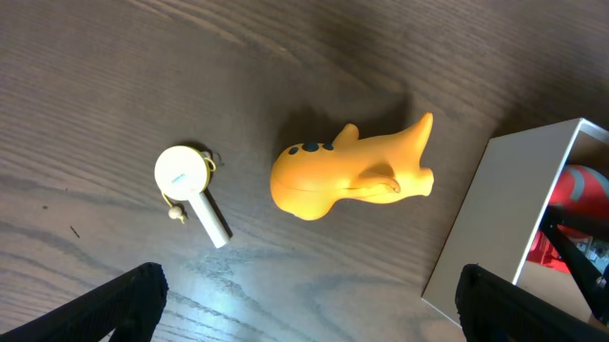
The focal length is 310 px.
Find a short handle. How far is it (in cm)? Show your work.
Position in the image: (212, 224)
Endpoints: (196, 196), (223, 244)
Size in the image = √((223 - 196)² + (244 - 196)²) = 55 px
Physical size ≈ 5.2 cm
Depth = focal length · physical size / size in the image = 310 · 5.2 / 55 = 29.3 cm
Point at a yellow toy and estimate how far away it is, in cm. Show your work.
Position in the image: (366, 170)
Endpoints: (270, 184), (422, 152)
Size in the image = √((422 - 270)² + (184 - 152)²) = 155 px
Physical size ≈ 13.1 cm
Depth = focal length · physical size / size in the image = 310 · 13.1 / 155 = 26.2 cm
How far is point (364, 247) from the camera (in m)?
0.311
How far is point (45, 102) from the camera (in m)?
0.286
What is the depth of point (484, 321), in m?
0.081
